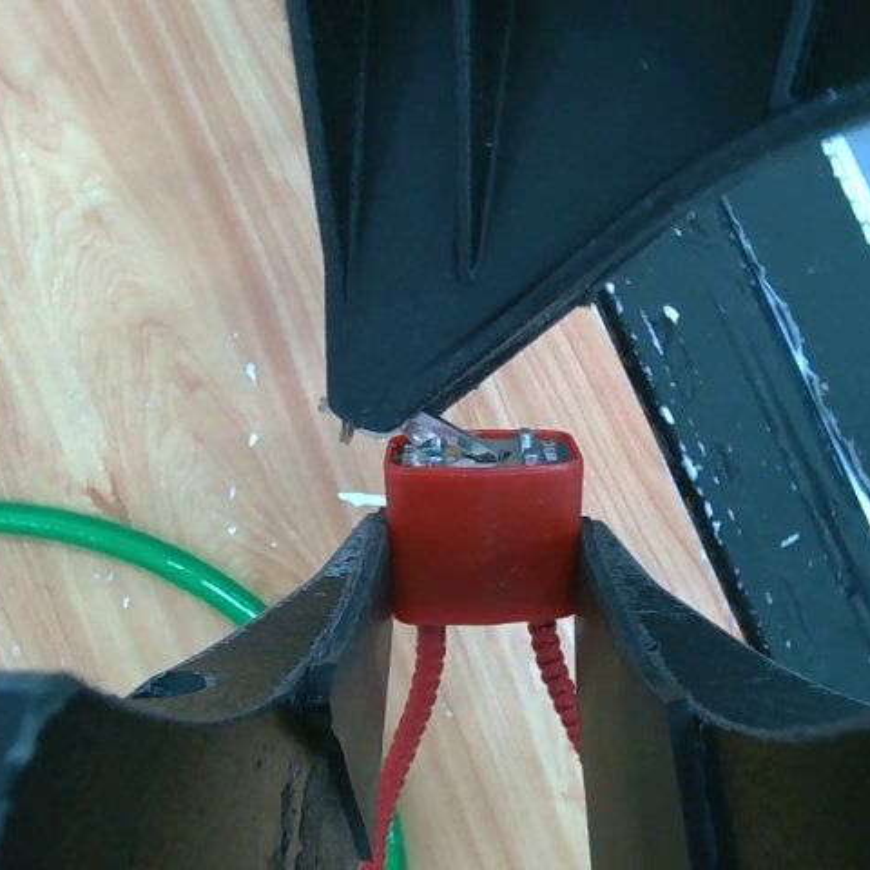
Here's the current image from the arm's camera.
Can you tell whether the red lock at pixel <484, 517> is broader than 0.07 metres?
no

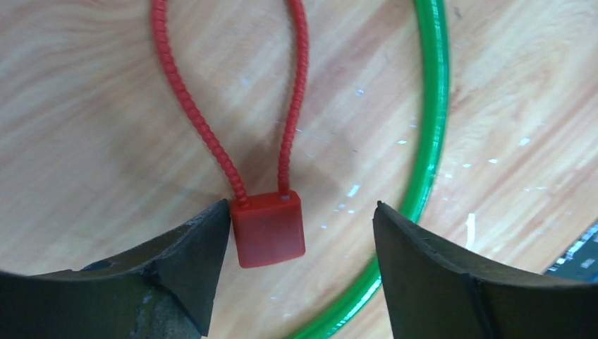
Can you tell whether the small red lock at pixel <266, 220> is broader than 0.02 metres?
yes

